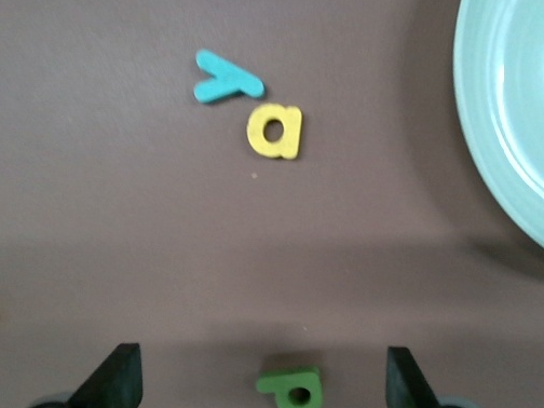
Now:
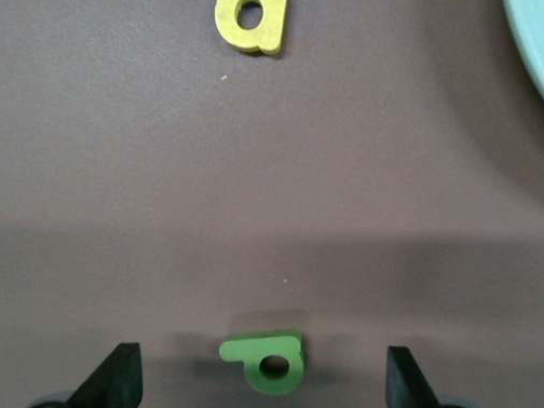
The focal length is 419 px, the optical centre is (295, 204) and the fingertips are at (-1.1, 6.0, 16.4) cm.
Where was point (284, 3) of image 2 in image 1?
[299, 123]
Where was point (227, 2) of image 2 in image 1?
[256, 123]
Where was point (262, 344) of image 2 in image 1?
[289, 379]
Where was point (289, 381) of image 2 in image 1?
[311, 406]
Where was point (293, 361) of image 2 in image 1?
[313, 391]
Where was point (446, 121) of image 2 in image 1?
[425, 204]
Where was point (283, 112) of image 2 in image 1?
[299, 199]
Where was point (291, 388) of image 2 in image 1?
out of view
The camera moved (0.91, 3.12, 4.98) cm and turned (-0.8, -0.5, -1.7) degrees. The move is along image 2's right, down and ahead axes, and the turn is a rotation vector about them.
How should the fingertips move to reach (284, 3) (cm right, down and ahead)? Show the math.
Match in image 1: (299, 123)
Lens distortion: small
With the camera's turn undone = (299, 123) rotated by (0.8, 0.5, 1.7) degrees = (305, 117)
Disparity in y = 117 - 3 = 114 px
Pixels from centre = 117 - 204 = -87 px
Depth = (focal length * move down - pixels from centre * move ahead) / disparity = (419 * 3.12 - (-87) * 4.98) / 114 = (1307.28 - (-433.26)) / 114 = 1740.54 / 114 = 15.3 cm
Right of the camera = (x - centre x) * depth / focal length = (284 - 295) * 15.3 / 419 = -0.4 cm
Down from the camera = (y - centre y) * depth / focal length = (3 - 204) * 15.3 / 419 = -7.3 cm
Offset = (right, down, depth) - fingertips = (-0.4, -7.3, 15.3) - (-1.1, 6.0, 16.4) = (0.7, -13.3, -1.1) cm
Between the fingers? no
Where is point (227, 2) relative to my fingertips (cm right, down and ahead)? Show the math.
Match in image 1: (256, 123)
Lens distortion: small
With the camera's turn undone = (256, 123) rotated by (0.8, 0.5, 1.7) degrees = (262, 116)
Disparity in y = 116 - 2 = 114 px
Pixels from centre = 116 - 204 = -88 px
Depth = (focal length * move down - pixels from centre * move ahead) / disparity = (419 * 3.12 - (-88) * 4.98) / 114 = (1307.28 - (-438.24)) / 114 = 1745.52 / 114 = 15.3 cm
Right of the camera = (x - centre x) * depth / focal length = (227 - 295) * 15.3 / 419 = -2.5 cm
Down from the camera = (y - centre y) * depth / focal length = (2 - 204) * 15.3 / 419 = -7.4 cm
Offset = (right, down, depth) - fingertips = (-2.5, -7.4, 15.3) - (-1.1, 6.0, 16.4) = (-1.4, -13.4, -1.1) cm
Between the fingers? no
